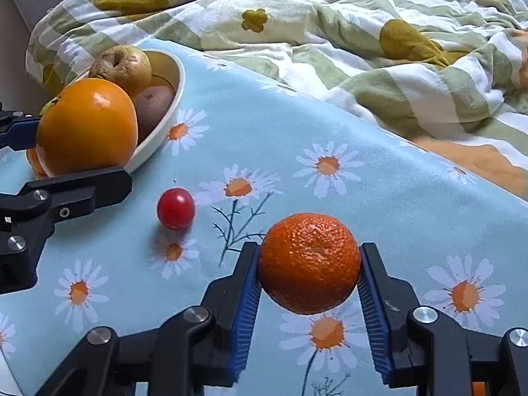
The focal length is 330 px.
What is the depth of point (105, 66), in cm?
28.3
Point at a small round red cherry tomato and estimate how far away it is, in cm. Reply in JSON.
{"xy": [177, 202], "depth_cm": 23.1}
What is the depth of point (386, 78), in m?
0.475
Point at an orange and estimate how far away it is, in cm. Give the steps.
Position in the image: (307, 255)
Edges: (259, 257), (359, 270)
Span in the image = sqrt((359 - 259)**2 + (270 - 257)**2) = 101 px
True span ~ 3.4 cm
Distance = focal length * true span / span in the image = 330 * 3.4 / 101 = 11.1 cm
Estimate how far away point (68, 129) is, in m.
0.115
